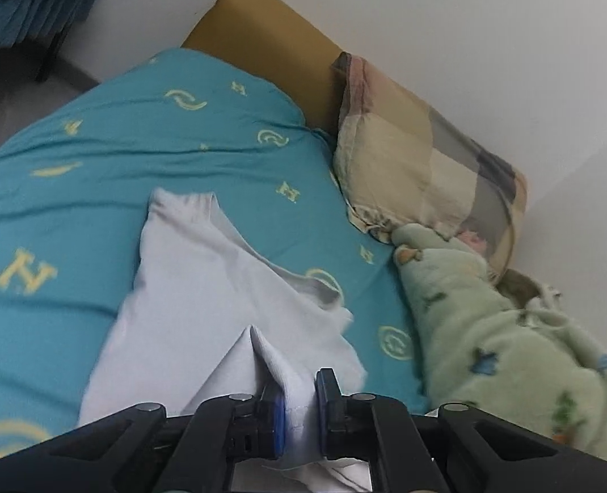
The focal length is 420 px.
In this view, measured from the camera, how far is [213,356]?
35.1 centimetres

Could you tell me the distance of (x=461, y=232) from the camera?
1.028 metres

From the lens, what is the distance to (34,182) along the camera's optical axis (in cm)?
34.6

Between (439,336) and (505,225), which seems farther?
(505,225)

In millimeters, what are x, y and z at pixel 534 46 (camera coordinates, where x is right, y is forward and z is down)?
(658, 989, -587)

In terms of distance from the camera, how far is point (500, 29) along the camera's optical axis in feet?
3.198

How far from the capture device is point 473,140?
1064 mm

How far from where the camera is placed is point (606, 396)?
1.600ft

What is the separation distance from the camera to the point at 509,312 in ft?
2.108

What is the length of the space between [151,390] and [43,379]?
84 mm

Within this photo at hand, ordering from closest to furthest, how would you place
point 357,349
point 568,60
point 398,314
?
point 357,349 < point 398,314 < point 568,60

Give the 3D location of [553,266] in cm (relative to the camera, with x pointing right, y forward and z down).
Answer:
(74.2, 110.2, 4.7)

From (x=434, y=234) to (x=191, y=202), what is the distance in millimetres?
544

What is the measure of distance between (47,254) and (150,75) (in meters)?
0.455

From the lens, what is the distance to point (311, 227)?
683 millimetres

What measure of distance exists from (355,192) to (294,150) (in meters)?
0.152

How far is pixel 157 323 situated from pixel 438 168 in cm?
81.0

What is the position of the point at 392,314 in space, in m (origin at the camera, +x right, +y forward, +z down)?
(0.161, 0.752, 0.122)

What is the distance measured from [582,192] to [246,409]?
4.577ft

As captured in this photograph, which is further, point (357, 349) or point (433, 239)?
point (433, 239)

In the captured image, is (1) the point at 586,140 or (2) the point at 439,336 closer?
(2) the point at 439,336

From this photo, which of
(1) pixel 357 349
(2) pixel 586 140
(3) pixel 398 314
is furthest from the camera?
(2) pixel 586 140

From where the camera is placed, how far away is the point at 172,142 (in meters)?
0.543
